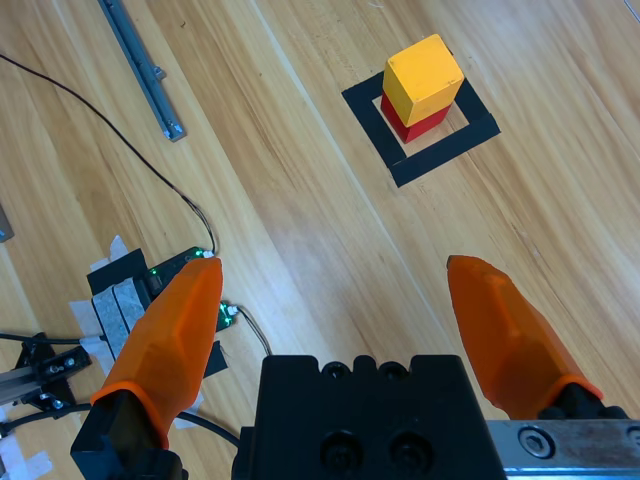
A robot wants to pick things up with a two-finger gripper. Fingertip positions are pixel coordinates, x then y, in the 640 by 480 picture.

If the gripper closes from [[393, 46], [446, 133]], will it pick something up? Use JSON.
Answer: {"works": true}

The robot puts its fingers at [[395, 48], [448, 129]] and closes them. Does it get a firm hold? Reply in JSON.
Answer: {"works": true}

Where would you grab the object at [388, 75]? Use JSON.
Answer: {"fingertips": [[371, 57], [464, 126]]}

